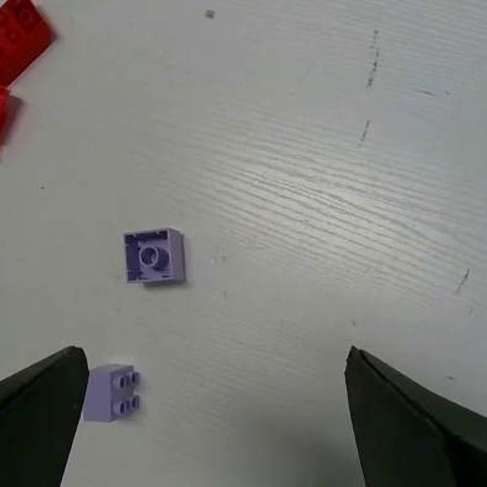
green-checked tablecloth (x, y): Not visible.
